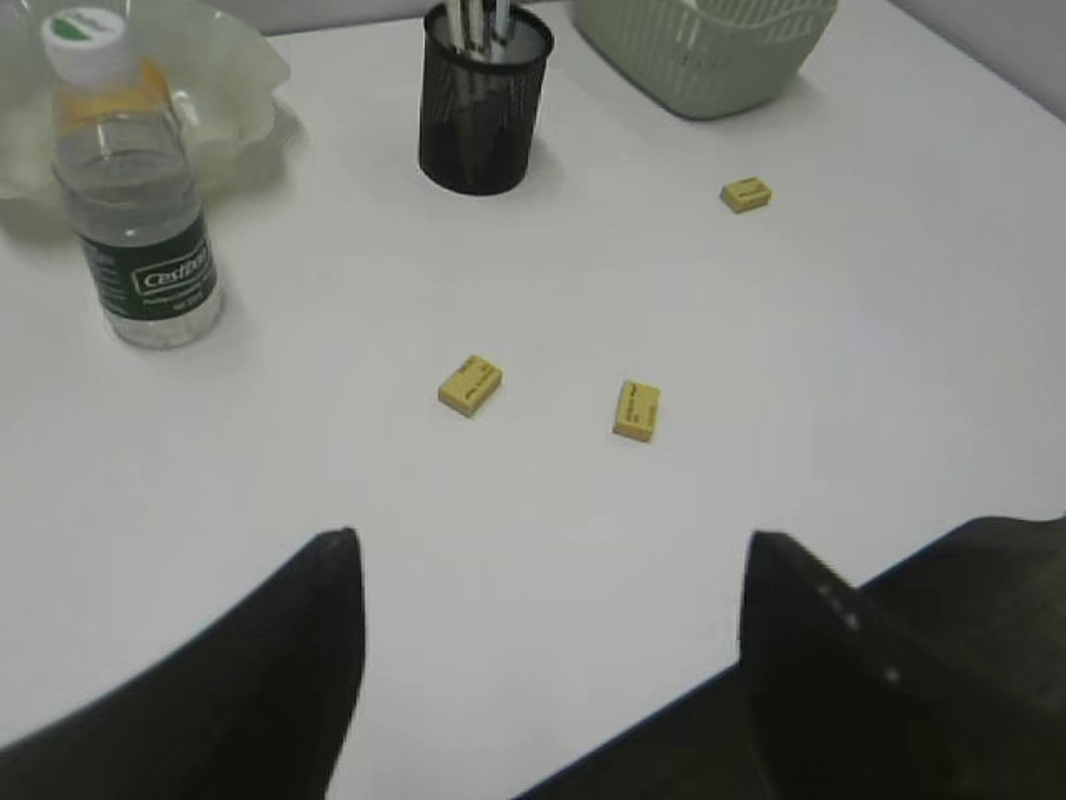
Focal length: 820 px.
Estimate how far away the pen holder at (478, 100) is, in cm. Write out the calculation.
Actual size ≈ 7.5 cm
Edges: (421, 97), (537, 103)
Size in pixels = √((537 − 421)² + (103 − 97)²) = 116 px
Depth = focal length × actual size ÷ size in pixels = 820 × 7.5 ÷ 116 = 53.0 cm
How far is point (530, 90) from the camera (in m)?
0.52
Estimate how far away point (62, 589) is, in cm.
34.8
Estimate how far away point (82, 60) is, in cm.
32.4
